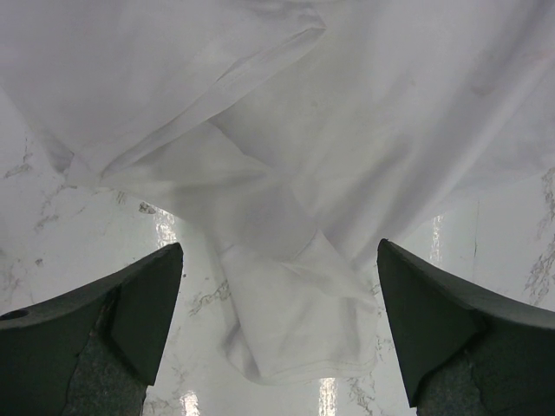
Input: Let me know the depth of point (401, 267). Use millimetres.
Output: Depth: 122 mm.
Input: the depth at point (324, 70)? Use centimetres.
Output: Looks like 21.8 cm.
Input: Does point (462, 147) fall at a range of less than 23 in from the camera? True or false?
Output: True.
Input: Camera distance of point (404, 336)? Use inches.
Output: Maybe 4.6 in.
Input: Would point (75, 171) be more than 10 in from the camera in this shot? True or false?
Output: False.
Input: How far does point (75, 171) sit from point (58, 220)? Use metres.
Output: The distance is about 0.067 m.
